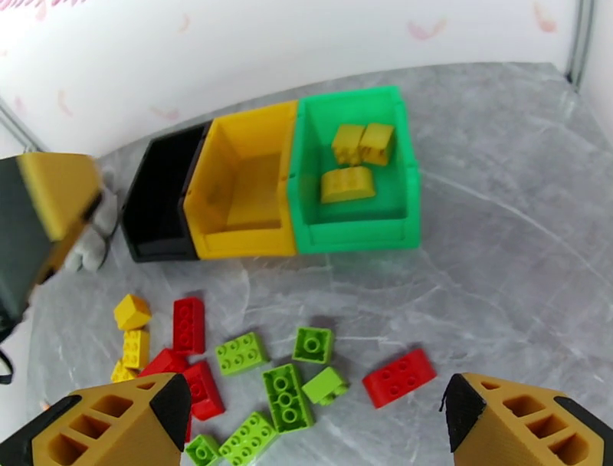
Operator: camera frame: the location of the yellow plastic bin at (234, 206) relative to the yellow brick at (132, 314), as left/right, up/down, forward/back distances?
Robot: 4.8 inches right, then 5.4 inches up, then 2.6 inches forward
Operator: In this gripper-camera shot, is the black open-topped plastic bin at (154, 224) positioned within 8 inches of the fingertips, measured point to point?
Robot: No
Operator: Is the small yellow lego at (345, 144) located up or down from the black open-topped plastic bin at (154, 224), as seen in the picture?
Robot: Up
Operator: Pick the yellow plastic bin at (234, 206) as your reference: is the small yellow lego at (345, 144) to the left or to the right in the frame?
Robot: Right
